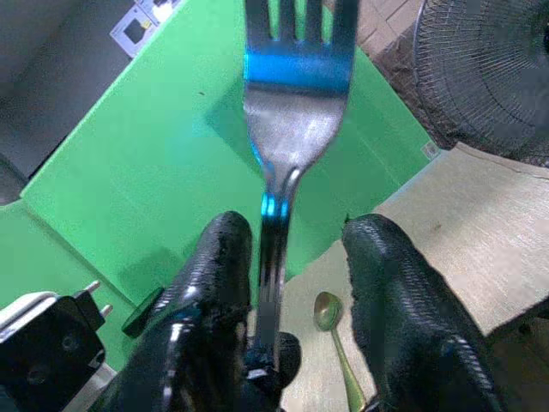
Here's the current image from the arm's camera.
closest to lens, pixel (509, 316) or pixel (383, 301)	Pixel (383, 301)
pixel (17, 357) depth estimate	13.0 centimetres
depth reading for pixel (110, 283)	65.6 centimetres
